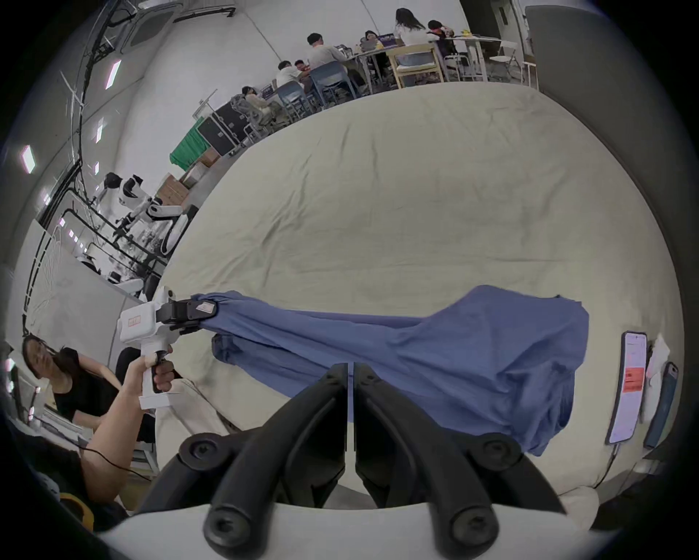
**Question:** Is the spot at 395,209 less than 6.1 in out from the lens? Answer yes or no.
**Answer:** no

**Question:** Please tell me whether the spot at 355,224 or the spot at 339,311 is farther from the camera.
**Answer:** The spot at 355,224 is further away.

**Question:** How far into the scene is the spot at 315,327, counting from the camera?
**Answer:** About 10.9 in from the camera.

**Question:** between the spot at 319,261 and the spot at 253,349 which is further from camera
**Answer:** Looks like the spot at 319,261.

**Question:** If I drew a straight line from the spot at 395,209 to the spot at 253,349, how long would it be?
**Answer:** It's about 14.4 in.

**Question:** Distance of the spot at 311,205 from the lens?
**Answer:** It's 19.3 in away.

